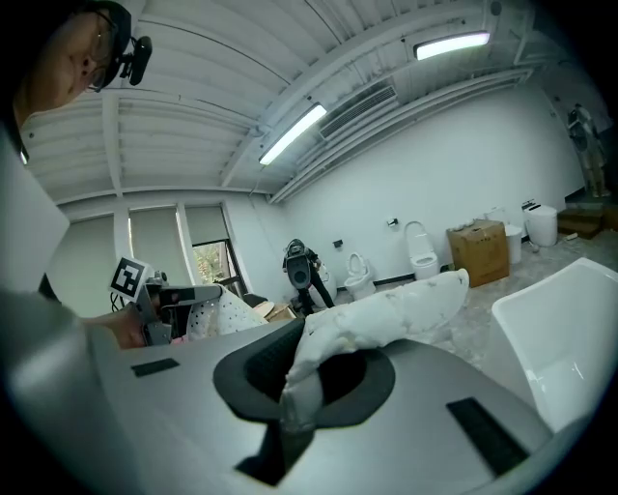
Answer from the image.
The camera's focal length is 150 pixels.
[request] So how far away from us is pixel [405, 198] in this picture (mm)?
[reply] The camera is 2268 mm from pixel [405, 198].
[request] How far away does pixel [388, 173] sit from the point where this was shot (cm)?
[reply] Pixel [388, 173] sits about 234.3 cm away.
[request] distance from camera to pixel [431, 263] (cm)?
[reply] Close to 156.5 cm.
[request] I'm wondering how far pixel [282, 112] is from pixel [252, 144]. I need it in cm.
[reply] Estimated: 62.8 cm.
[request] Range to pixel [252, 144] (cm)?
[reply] The camera is 180.1 cm from pixel [252, 144].
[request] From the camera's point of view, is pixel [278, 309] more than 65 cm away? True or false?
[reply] true
